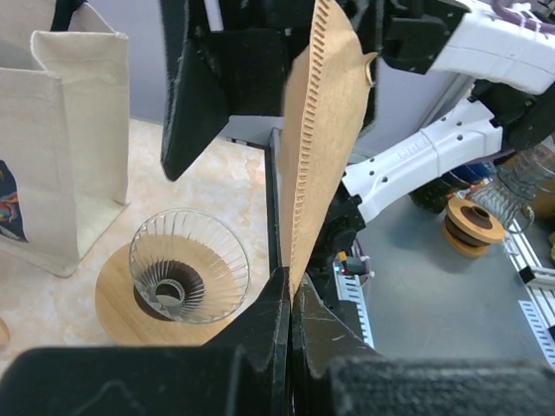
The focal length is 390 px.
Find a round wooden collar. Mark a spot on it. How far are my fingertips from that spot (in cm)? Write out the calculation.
Where the fingertips would meet: pixel (290, 282), depth: about 14.9 cm
Round wooden collar: pixel (469, 216), depth: about 73.6 cm
Ahead = object depth - fingertip depth = 73.6 - 14.9 = 58.7 cm
Right of the fingertips: about 34.4 cm
Down from the fingertips: about -4.8 cm
Straight-line distance = sqrt(ahead^2 + right^2 + down^2) = sqrt(58.7^2 + 34.4^2 + (-4.8)^2) = 68.2 cm
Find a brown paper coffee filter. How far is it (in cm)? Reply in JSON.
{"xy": [328, 86], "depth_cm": 11.4}
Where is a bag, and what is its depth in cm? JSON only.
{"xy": [48, 91], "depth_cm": 29.9}
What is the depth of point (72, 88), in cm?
37.4
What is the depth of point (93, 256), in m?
0.489
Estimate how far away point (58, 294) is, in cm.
44.4
